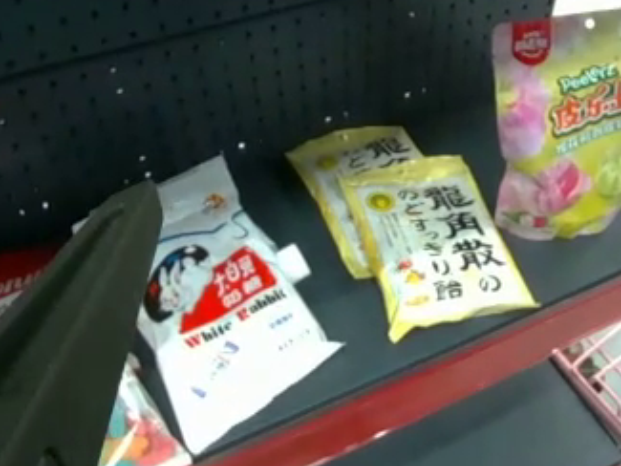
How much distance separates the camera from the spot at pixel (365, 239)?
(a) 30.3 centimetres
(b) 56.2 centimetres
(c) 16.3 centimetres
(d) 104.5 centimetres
(b) 56.2 centimetres
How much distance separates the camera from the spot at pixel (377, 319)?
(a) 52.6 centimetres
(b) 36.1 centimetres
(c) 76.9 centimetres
(a) 52.6 centimetres
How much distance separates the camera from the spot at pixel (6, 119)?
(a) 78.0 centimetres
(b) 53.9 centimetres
(b) 53.9 centimetres
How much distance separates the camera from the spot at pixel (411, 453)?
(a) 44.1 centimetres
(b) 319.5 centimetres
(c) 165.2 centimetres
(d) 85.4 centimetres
(d) 85.4 centimetres
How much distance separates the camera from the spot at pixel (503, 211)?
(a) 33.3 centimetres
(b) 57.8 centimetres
(b) 57.8 centimetres
